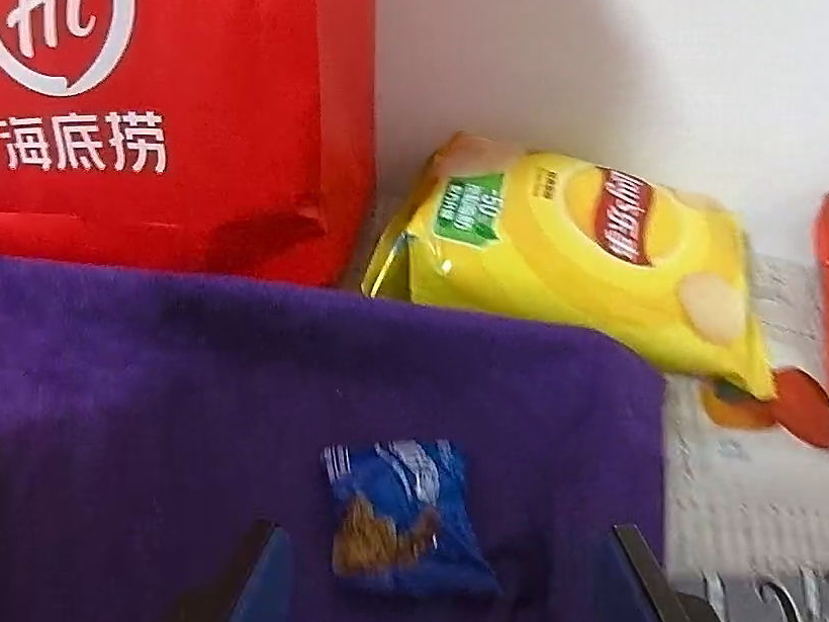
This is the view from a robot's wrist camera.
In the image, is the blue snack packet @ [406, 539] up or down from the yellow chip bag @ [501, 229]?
down
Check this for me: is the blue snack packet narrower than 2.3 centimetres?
No.
